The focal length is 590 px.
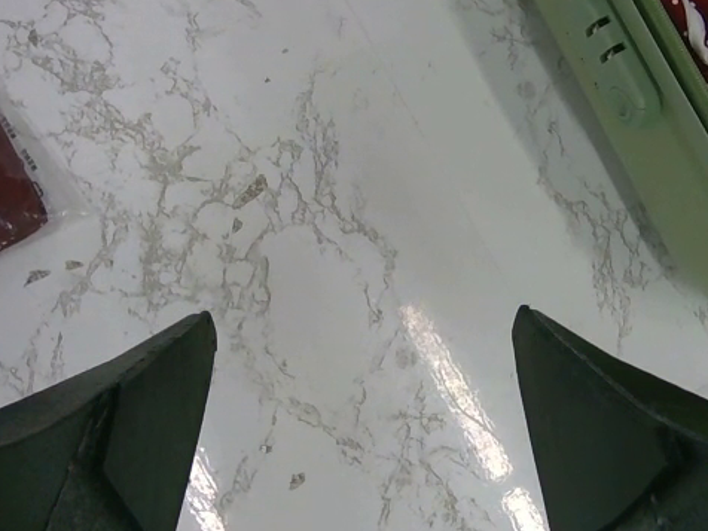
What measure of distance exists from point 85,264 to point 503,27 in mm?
303

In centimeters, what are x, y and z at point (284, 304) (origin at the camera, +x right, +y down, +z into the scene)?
(-4.0, 2.2, 34.2)

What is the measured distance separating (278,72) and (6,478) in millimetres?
326

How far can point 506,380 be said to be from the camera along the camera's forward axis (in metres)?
0.357

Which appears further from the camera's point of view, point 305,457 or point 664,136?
point 305,457

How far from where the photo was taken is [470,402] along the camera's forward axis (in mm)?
352

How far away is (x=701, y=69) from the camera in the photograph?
0.300 metres

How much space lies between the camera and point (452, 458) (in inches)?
13.65

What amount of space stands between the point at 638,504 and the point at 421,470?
277 millimetres

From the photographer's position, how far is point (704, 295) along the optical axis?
0.348 meters

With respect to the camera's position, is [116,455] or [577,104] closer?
[116,455]

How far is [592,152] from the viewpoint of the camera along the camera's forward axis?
0.385 metres

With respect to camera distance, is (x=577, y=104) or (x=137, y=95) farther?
(x=577, y=104)

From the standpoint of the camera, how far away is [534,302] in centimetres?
36.6

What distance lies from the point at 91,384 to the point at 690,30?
326mm

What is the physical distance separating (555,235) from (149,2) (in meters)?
0.292

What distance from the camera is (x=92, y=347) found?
0.324 meters

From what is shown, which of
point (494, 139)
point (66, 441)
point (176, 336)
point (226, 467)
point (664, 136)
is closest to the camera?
point (66, 441)

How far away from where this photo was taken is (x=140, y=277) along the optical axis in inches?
13.06

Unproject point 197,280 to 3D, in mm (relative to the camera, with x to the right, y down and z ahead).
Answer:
(-90, 8, 336)

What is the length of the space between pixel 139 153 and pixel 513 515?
308 millimetres

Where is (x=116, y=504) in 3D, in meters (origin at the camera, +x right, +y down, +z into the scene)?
(-0.038, 0.038, 0.094)

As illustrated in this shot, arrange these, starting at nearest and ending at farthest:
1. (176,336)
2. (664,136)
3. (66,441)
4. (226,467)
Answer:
(66,441) → (176,336) → (664,136) → (226,467)
